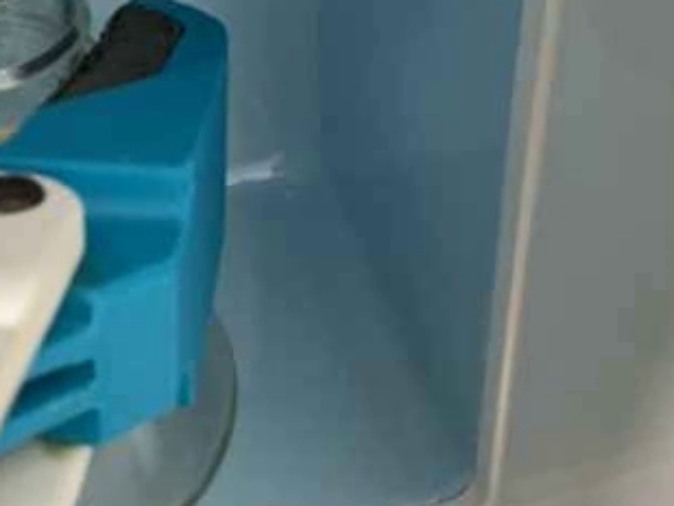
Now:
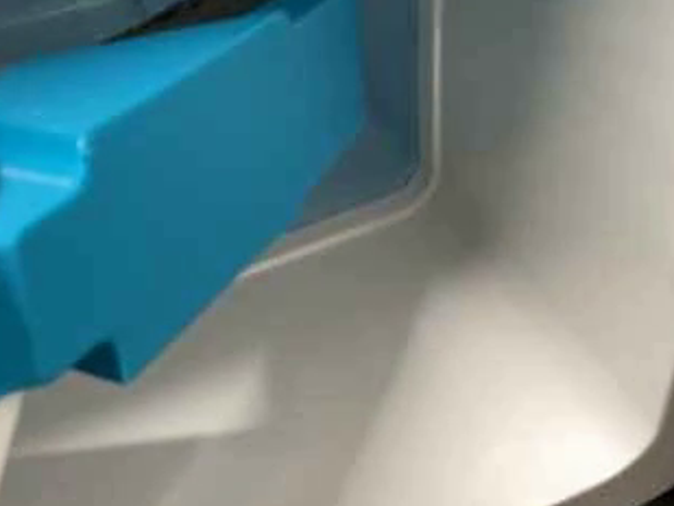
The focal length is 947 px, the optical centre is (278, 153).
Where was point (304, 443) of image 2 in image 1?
out of view
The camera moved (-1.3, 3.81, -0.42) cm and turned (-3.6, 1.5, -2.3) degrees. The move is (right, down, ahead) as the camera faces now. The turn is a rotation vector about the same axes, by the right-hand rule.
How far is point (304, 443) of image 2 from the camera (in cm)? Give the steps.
In image 1: out of view, so can't triangulate
Estimated depth ≈ 19.0 cm
